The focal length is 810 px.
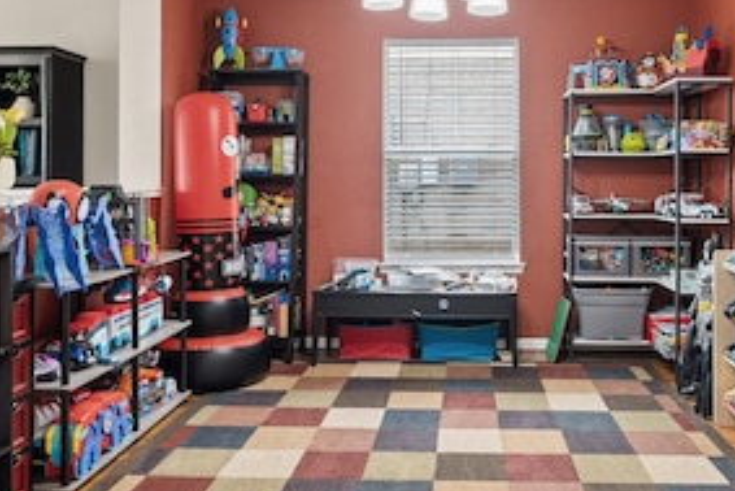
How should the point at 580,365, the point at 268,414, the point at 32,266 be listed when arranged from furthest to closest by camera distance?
1. the point at 580,365
2. the point at 268,414
3. the point at 32,266

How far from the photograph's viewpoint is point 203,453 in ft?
12.7

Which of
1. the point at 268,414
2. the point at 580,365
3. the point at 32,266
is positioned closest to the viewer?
the point at 32,266

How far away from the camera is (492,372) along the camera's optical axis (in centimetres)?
531

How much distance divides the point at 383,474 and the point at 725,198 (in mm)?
2929

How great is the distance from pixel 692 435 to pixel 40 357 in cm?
303

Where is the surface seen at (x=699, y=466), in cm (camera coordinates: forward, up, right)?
(351, -98, 148)

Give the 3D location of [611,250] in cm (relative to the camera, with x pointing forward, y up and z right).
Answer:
(556, -3, 173)

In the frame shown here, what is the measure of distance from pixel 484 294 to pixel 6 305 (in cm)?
312

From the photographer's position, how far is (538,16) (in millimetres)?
5697

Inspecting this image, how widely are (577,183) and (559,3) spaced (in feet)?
4.28

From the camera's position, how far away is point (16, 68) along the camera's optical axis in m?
5.65

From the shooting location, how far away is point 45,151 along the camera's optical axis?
554 cm

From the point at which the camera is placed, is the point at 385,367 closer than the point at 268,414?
No

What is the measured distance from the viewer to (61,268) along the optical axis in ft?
11.2

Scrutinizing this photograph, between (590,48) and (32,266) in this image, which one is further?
(590,48)

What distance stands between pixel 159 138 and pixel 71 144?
107 centimetres

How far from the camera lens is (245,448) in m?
3.93

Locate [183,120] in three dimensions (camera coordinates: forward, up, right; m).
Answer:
(5.07, 0.77, -1.11)

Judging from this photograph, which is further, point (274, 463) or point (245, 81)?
point (245, 81)

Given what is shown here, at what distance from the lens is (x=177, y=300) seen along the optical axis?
5257 millimetres

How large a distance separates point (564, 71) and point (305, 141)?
1947 millimetres

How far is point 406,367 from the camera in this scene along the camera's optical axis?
18.0 ft
